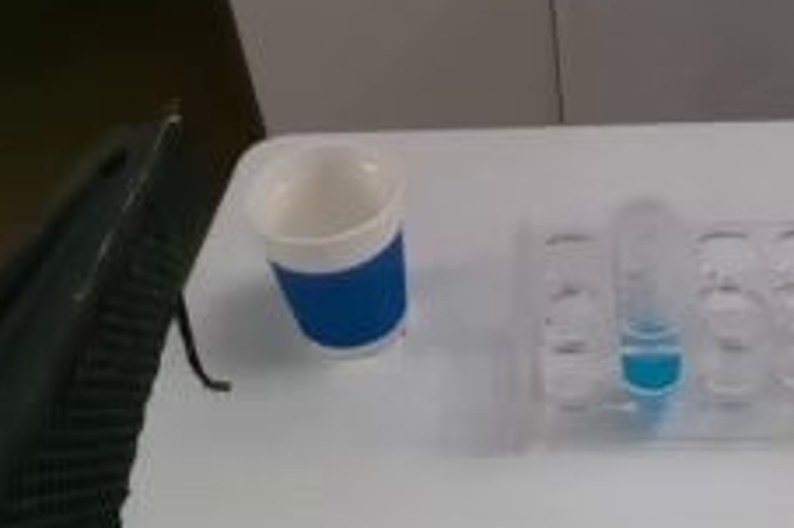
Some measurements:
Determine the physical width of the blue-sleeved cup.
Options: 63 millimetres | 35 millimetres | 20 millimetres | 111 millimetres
63 millimetres
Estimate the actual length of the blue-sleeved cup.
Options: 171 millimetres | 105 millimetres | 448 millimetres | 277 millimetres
105 millimetres
